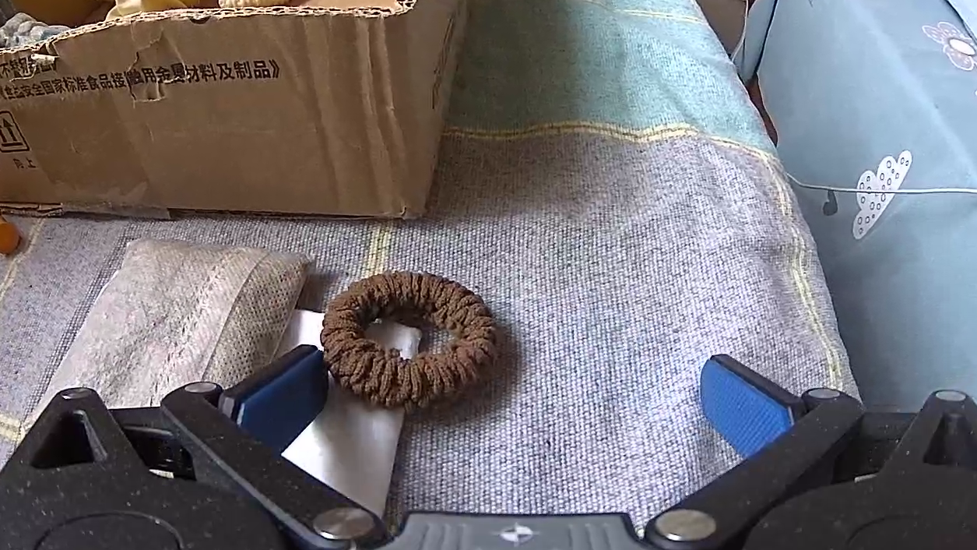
The brown scrunchie is roughly 45 mm across.
